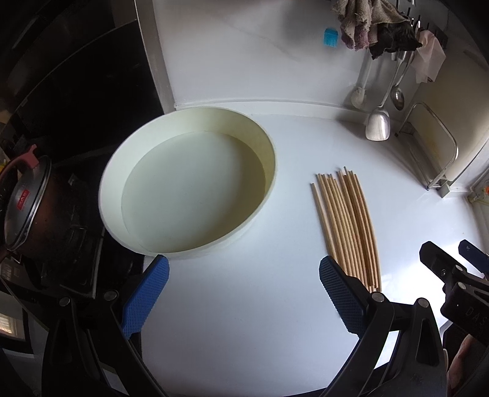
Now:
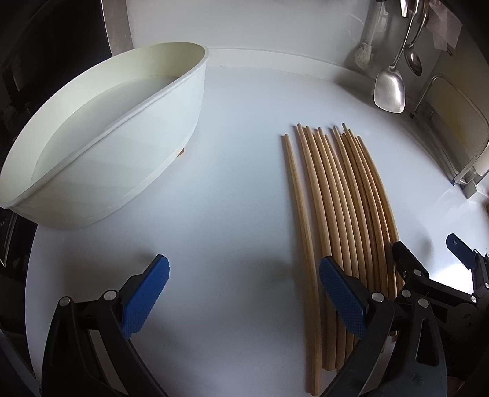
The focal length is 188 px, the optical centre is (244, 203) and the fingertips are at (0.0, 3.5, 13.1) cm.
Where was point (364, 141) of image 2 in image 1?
[357, 177]
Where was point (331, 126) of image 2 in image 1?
[337, 169]
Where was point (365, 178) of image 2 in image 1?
[358, 209]
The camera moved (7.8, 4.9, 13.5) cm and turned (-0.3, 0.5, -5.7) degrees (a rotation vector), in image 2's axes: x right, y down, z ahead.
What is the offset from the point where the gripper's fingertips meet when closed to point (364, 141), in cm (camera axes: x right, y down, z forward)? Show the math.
In image 1: (357, 177)
Lens distortion: too large to triangulate
Depth ≈ 20.2 cm
Right of the camera ≈ 15.9 cm
Down from the camera ≈ -8.2 cm
Offset = (right, down, depth) - fingertips = (15.9, -8.2, 20.2) - (0.0, 3.5, 13.1) = (15.9, -11.7, 7.1) cm
If I closed now, would that point be between the fingertips? no
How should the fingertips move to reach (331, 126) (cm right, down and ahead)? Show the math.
In image 1: (337, 169)
Lens distortion: too large to triangulate
Depth ≈ 20.9 cm
Right of the camera ≈ 11.2 cm
Down from the camera ≈ -10.0 cm
Offset = (right, down, depth) - fingertips = (11.2, -10.0, 20.9) - (0.0, 3.5, 13.1) = (11.2, -13.5, 7.8) cm
If I closed now, would that point be between the fingertips? no
